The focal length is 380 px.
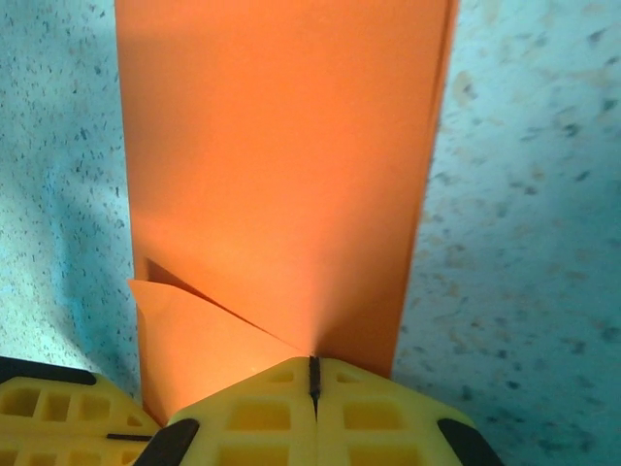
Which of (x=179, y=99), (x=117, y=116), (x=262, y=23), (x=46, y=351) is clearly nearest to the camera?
(x=262, y=23)

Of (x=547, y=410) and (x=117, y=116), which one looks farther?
(x=117, y=116)

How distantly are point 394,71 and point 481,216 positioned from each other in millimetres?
31

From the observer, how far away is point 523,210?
6.3 cm

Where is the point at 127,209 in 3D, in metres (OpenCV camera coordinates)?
(-0.066, -0.010, 0.135)

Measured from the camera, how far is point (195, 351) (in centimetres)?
12.5

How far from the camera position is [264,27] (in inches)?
3.38

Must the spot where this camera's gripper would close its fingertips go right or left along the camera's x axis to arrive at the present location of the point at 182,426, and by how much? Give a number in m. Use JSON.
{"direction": "left", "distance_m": 0.022}

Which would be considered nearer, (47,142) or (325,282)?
(325,282)

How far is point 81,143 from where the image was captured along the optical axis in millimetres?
147

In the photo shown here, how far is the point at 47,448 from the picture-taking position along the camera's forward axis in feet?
0.393

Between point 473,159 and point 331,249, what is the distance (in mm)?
35

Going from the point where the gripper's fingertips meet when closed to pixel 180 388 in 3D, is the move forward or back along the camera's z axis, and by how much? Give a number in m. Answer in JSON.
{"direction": "forward", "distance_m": 0.042}

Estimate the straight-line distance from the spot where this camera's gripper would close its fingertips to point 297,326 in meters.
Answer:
0.013

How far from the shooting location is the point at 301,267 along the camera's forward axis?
9.2 cm

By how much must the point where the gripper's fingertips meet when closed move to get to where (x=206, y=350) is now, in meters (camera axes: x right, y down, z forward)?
(-0.035, 0.002, 0.029)

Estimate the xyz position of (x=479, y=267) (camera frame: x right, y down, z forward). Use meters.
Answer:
(0.030, 0.006, 0.068)

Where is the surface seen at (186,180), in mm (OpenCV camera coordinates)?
(-37, -17, 112)

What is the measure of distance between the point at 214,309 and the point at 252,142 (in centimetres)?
5.2

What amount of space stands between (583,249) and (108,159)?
0.472ft

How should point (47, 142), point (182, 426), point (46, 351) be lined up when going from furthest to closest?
point (46, 351), point (47, 142), point (182, 426)

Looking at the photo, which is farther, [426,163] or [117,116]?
[117,116]

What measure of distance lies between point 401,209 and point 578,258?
3.0 centimetres

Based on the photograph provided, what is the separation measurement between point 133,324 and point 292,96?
0.113m

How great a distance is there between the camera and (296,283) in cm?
9.4

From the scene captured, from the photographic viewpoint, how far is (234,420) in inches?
2.64

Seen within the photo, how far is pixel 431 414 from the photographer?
64mm
